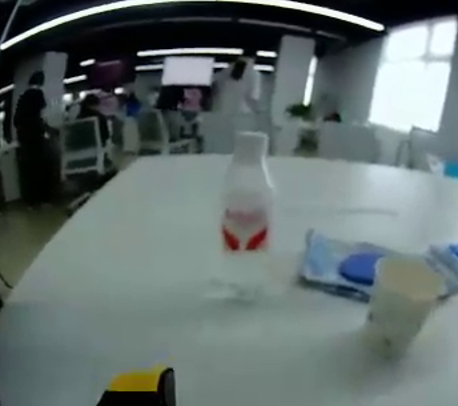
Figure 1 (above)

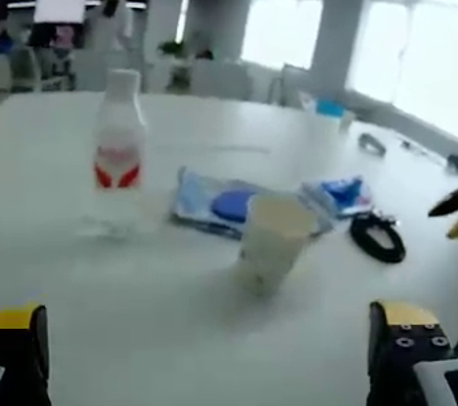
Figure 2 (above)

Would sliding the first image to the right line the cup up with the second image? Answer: no
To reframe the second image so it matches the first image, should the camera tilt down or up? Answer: up
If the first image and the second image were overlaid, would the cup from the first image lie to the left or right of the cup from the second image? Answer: right
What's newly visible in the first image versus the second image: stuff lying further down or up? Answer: up
